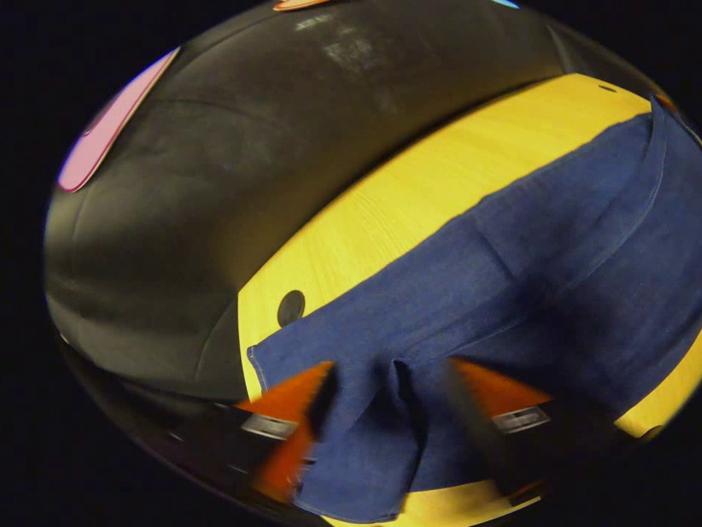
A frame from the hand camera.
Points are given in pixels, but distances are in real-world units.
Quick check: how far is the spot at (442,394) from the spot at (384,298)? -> about 11 cm
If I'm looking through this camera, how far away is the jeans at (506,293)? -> about 14 cm
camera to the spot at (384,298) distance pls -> about 21 cm
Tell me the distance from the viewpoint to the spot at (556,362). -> about 9 cm
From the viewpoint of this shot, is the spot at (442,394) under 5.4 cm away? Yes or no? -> no
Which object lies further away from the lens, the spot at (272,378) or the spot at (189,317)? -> the spot at (189,317)
